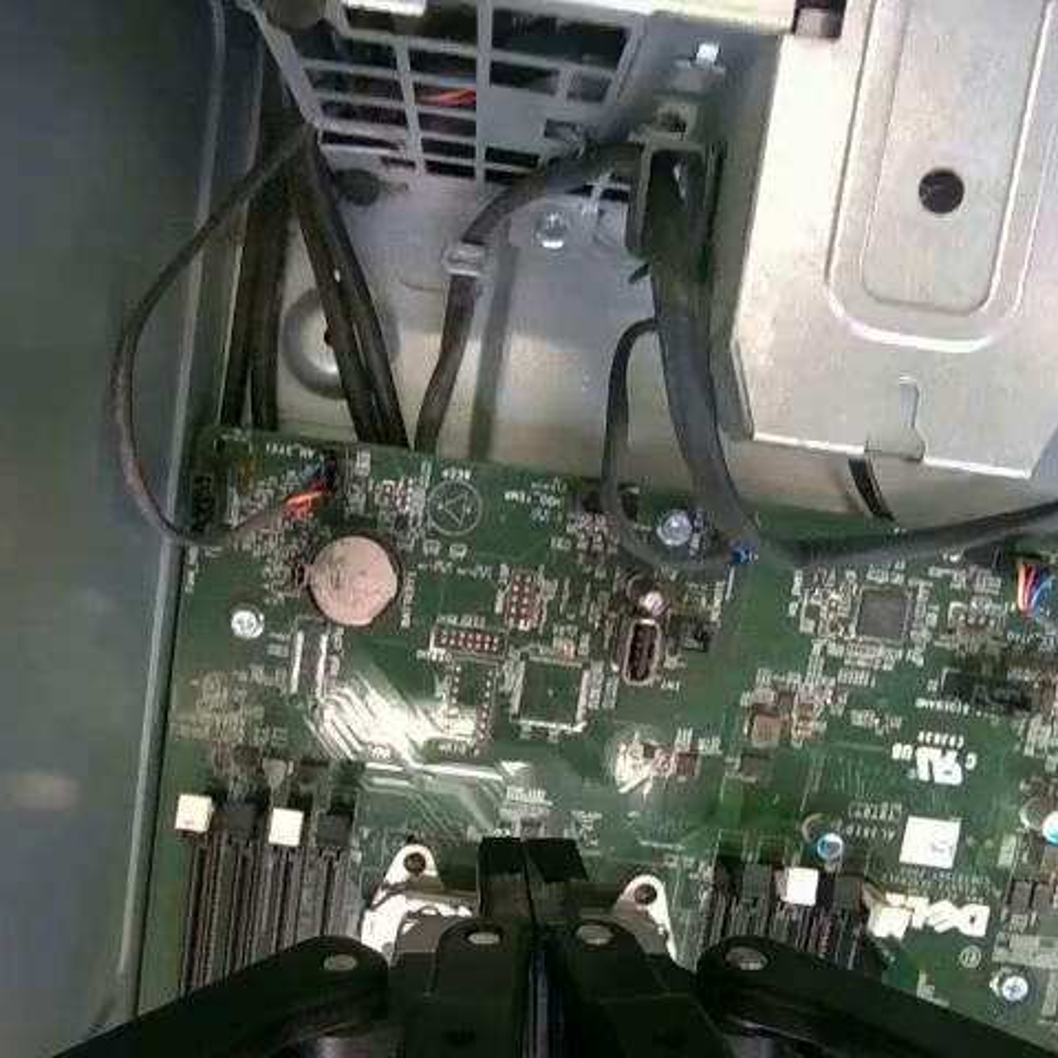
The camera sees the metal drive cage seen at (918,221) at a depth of 0.116 meters.
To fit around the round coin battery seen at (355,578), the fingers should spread 0.021 meters.
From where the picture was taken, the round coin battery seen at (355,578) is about 0.199 meters away.
